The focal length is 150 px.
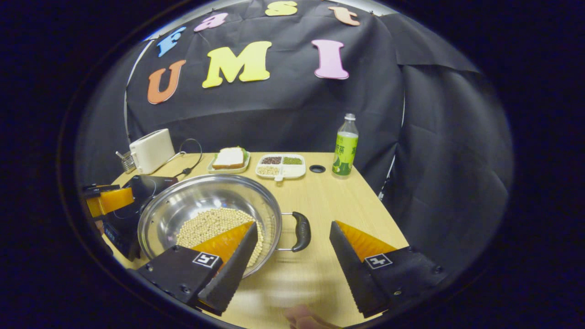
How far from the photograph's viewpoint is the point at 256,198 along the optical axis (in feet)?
0.888

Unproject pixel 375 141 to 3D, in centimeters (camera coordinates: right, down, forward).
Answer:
(46.3, -16.7, 72.4)

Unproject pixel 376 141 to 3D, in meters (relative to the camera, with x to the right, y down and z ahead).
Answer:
(0.470, -0.168, 0.723)

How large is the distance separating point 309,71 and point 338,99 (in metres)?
0.221

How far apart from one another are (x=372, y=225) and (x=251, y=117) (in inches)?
27.15

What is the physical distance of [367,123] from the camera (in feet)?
2.234

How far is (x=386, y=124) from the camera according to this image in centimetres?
66.9

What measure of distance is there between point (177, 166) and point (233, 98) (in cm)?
44.7

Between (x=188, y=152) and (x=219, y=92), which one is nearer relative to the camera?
(x=219, y=92)

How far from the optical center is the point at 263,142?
72.6cm

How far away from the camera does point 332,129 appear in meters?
0.713

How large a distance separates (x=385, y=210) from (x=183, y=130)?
3.200 feet

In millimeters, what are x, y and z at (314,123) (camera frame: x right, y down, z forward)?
(105, -251, 697)

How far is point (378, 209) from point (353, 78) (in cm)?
68.8

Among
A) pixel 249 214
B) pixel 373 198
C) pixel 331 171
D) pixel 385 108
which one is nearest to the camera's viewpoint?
pixel 249 214

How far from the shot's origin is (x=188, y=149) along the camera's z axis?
0.680 meters

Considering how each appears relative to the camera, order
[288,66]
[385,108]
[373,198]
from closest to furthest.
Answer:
1. [373,198]
2. [288,66]
3. [385,108]

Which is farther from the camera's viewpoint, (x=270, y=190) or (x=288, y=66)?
(x=288, y=66)

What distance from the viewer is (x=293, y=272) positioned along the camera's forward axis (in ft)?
0.589

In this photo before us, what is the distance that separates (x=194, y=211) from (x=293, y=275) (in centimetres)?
25.7

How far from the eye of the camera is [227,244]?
9.3 centimetres

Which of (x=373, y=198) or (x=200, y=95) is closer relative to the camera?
(x=373, y=198)

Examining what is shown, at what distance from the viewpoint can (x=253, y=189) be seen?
27.7 centimetres
